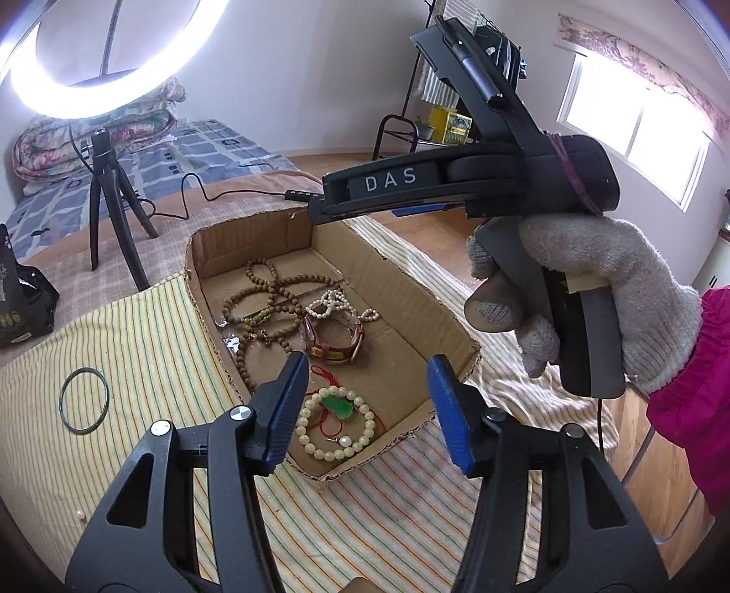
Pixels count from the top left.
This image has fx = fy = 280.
camera to point (349, 116) distance pls
Roughly is fine.
The camera sees point (349, 116) at a depth of 68 inches.
Point (286, 68) is how far from the camera? Roughly is fine.
Measured from the camera, point (286, 68) is 48 inches away.
How far does the camera sit from point (487, 177)? Roughly is fine.
Point (487, 177) appears at a camera distance of 3 inches.
